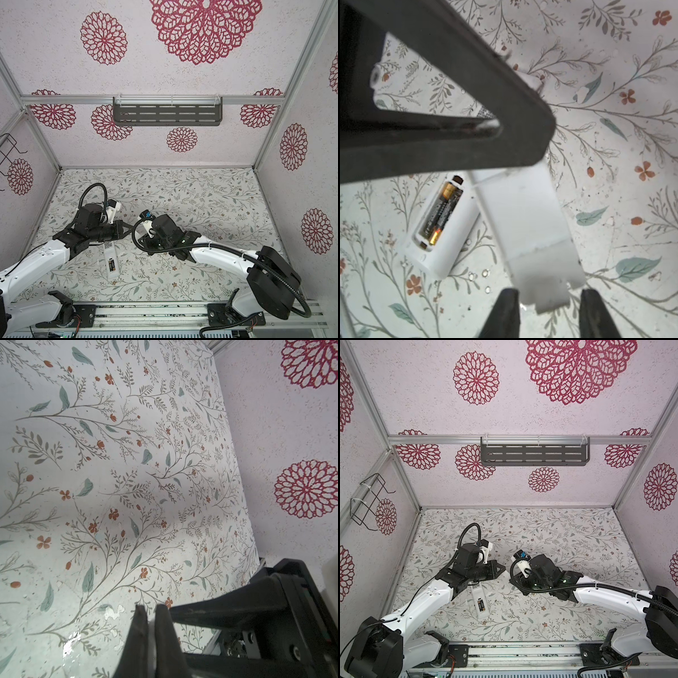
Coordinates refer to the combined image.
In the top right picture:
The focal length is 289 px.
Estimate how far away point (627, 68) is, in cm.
25.6
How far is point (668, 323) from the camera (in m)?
0.18
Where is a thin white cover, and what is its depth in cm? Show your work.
Pixel: (528, 230)
Opposite edges: (498, 245), (566, 222)
Apparent size = sqrt((566 - 498)^2 + (245 - 222)^2) = 72 px
Real size: about 2.3 cm
Distance = focal length * real size / apparent size = 289 * 2.3 / 72 = 9.2 cm
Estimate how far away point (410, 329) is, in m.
0.24
